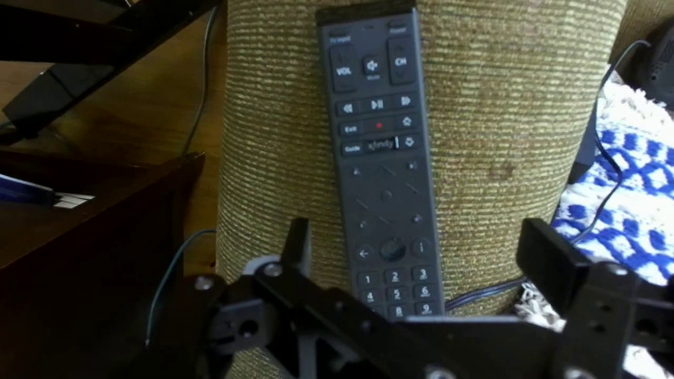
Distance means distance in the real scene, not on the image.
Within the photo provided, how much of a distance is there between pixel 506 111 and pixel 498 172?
0.104 feet

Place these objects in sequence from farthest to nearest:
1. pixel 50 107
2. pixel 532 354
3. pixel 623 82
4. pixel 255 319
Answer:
pixel 50 107, pixel 623 82, pixel 255 319, pixel 532 354

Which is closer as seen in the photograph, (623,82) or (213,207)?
(623,82)

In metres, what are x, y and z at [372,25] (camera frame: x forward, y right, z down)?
(0.165, 0.014, -0.071)

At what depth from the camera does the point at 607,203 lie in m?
0.325

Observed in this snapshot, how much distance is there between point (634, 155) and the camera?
0.377 metres

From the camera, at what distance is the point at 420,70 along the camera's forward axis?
0.554ft

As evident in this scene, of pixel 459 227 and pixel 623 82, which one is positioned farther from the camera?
pixel 623 82

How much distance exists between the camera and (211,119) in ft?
3.061

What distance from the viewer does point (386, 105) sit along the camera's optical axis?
171 millimetres

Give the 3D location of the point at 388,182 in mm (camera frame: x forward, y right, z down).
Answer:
(179, 23, -4)

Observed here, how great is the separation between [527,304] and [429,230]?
0.344ft

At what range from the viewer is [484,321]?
3.80 inches

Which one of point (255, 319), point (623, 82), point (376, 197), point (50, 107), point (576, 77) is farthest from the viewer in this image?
point (50, 107)

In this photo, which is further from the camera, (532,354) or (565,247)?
(565,247)

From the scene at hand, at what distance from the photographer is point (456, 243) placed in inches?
8.40

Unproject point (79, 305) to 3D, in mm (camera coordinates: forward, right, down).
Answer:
(517, -349, 153)

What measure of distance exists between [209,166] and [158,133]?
0.462 ft

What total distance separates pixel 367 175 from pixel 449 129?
5.0 centimetres

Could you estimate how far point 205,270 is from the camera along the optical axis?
40.71 inches

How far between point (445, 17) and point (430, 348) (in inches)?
6.07

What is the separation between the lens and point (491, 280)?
9.05 inches

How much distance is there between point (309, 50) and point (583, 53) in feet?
0.468
